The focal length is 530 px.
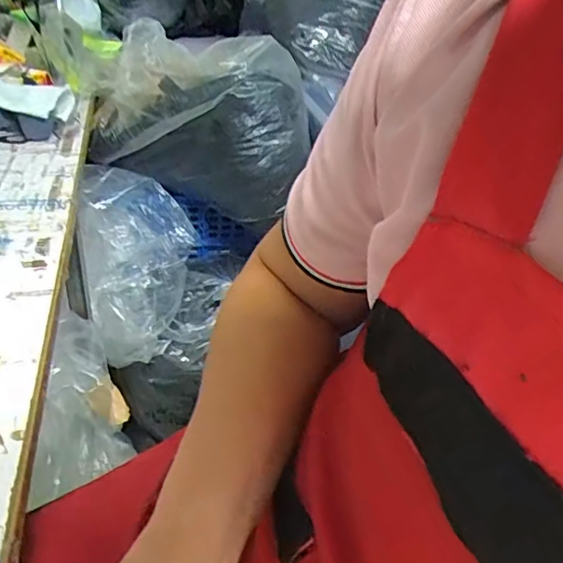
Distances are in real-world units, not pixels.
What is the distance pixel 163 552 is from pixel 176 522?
0.044 ft

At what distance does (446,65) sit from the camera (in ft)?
0.652

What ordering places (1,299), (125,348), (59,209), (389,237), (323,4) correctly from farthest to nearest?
(323,4)
(125,348)
(59,209)
(1,299)
(389,237)

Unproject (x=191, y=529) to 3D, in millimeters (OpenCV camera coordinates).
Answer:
(-38, 103, 223)

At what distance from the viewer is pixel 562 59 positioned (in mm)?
179

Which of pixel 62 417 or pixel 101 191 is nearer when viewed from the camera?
pixel 62 417

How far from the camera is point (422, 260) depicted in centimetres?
19.6

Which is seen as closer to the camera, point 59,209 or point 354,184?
point 354,184

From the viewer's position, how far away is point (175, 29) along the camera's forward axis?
143.2cm

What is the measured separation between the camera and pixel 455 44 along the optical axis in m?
0.197

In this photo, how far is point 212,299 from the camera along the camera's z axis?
1.002 metres

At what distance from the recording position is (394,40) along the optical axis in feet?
0.732

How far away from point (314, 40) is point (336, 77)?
96 mm

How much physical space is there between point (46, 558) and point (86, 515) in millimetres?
37

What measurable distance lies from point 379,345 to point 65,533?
30.3 cm

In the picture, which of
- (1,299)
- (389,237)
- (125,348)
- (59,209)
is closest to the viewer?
(389,237)

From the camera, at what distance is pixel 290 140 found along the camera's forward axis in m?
0.957

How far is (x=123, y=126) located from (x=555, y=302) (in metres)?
0.832

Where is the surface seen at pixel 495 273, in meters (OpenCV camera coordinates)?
(0.071, -0.003, 0.178)

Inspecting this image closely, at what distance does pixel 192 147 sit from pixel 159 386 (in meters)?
0.407

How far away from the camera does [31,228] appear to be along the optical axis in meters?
0.581

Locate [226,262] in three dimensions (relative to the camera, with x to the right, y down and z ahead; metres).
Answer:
(-0.118, -0.042, 1.139)
